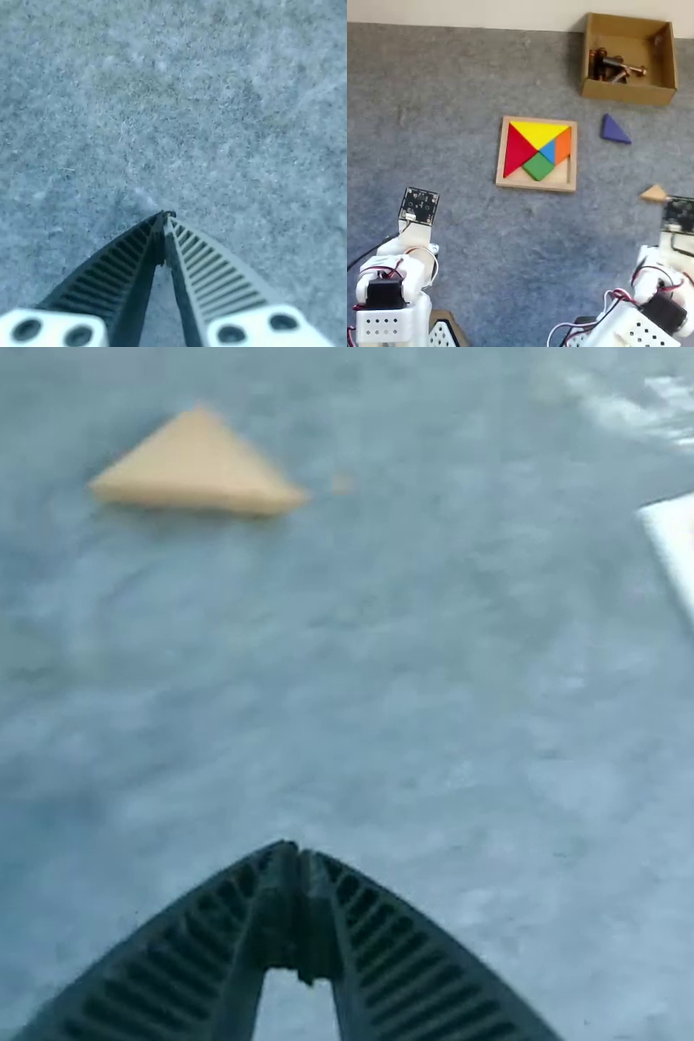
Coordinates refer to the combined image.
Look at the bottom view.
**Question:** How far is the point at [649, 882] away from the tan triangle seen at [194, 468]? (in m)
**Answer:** My estimate is 0.159 m.

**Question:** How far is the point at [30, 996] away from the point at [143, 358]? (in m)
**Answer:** My estimate is 0.156 m.

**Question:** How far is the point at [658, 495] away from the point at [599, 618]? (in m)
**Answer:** My estimate is 0.051 m.

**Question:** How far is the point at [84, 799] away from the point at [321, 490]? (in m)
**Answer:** My estimate is 0.101 m.

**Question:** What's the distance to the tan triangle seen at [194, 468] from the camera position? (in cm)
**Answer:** 19.2 cm.

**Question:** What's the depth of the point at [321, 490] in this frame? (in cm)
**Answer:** Somewhere near 21.2 cm.

